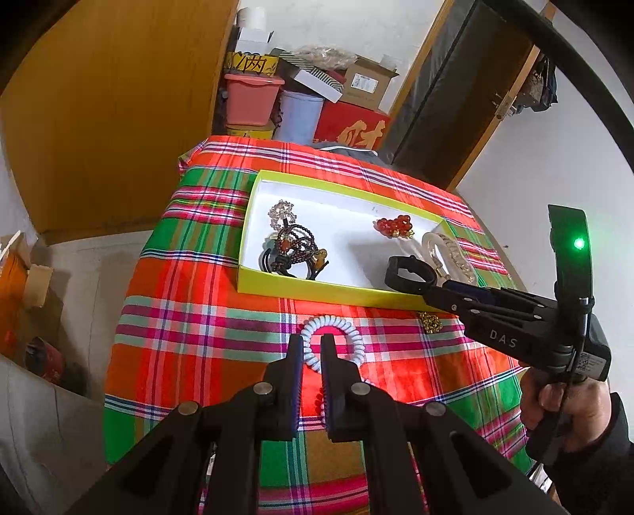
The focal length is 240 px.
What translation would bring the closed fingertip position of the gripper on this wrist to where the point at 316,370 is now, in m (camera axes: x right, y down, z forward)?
(0.002, 0.037, 0.047)

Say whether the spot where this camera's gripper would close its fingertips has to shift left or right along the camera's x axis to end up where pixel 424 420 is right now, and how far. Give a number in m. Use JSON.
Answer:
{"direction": "right", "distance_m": 0.035}

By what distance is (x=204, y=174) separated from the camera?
10.89 inches

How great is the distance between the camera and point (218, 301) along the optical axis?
18.5 cm

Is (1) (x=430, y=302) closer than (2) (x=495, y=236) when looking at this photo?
Yes

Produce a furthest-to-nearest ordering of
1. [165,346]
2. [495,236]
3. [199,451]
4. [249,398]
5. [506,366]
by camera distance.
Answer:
[495,236], [506,366], [165,346], [249,398], [199,451]

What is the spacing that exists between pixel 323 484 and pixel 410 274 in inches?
9.32

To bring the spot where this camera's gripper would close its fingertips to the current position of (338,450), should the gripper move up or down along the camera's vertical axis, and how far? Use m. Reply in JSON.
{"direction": "down", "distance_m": 0.092}

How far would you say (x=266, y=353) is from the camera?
0.572ft

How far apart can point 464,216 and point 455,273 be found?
0.979 ft

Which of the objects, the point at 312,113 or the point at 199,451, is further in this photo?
the point at 312,113

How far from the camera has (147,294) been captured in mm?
167

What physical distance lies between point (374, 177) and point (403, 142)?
163.5cm

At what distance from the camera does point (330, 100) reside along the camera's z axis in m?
0.810

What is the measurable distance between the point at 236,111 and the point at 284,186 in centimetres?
69.7

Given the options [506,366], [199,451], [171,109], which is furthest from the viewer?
[171,109]

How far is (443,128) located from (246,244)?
2106 millimetres

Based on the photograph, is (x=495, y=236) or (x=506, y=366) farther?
(x=495, y=236)

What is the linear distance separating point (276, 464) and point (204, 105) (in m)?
0.736

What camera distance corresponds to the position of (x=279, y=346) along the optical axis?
7.15 inches

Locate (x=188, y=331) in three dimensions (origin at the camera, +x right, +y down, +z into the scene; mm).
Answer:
(-95, 41, 164)

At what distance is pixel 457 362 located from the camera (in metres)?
0.220

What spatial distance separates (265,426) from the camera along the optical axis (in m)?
0.066

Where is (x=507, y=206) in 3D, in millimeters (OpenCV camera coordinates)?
(1468, -539, 1371)

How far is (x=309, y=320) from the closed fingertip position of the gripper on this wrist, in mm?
71

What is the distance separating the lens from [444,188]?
1.180m

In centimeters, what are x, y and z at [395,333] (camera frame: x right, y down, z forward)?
(7.7, 5.4, 22.0)
